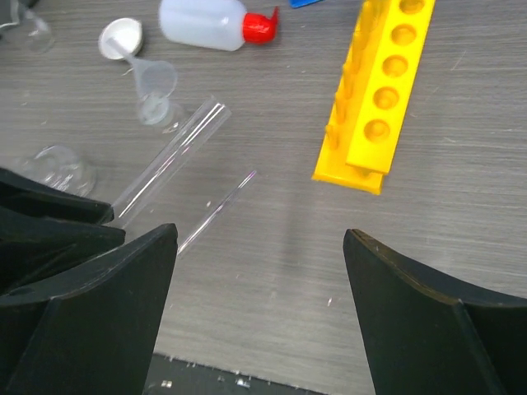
Decreasing the gripper's distance from the small white dish located at (125, 30) requires a lateral move to the left.
The gripper backs away from the yellow holed rack located at (380, 70) by moving to the left.
depth from camera, the yellow holed rack located at (380, 70) vs the small white dish located at (125, 30): closer
